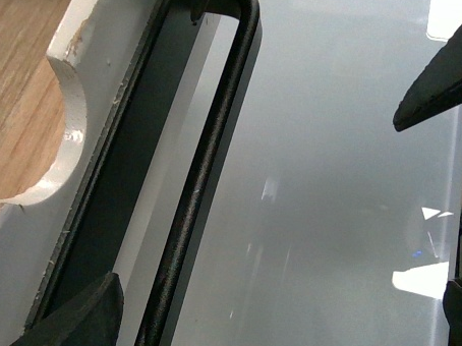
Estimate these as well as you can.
<question>Checking alignment with the handle at pixel (205, 179): does the arm go left or right?</question>
<answer>Left</answer>
<question>Along the gripper's pointing direction, how far is the fingertip plane from the handle at pixel (205, 179), in centimeters?</question>
<answer>3.4 cm</answer>
<question>The handle at pixel (205, 179) relative to the end effector axis, up/down, as seen from the wrist camera, in centimeters?</question>
<answer>Up: 1.4 cm</answer>
